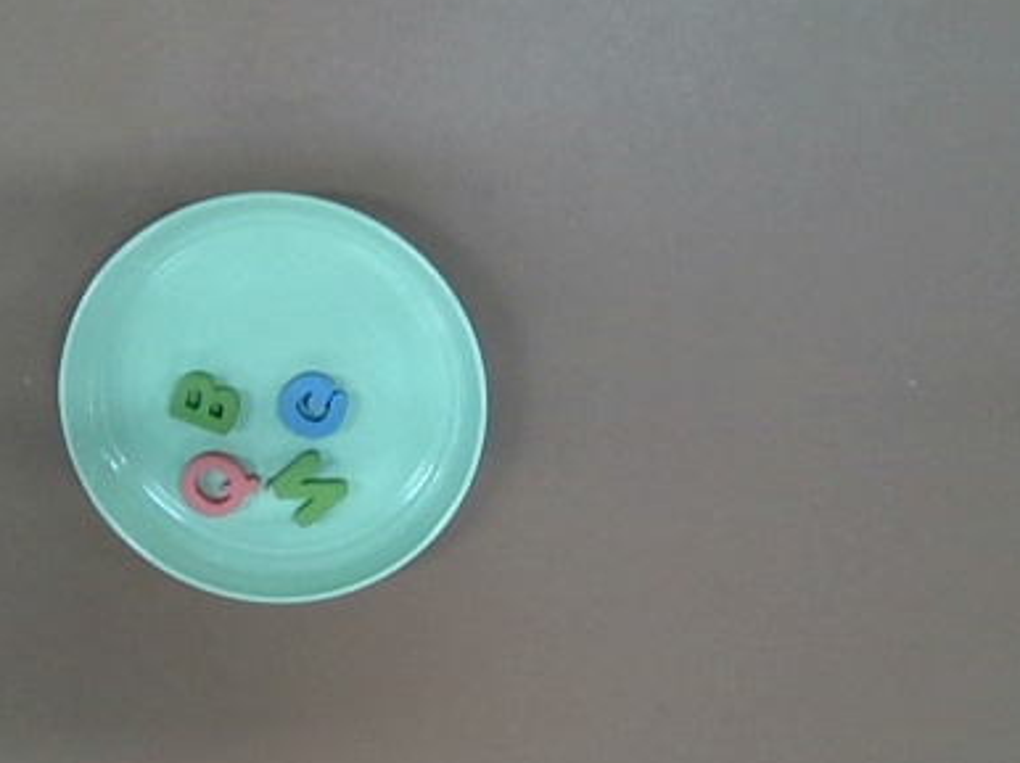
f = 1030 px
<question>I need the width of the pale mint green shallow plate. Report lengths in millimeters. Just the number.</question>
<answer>198</answer>
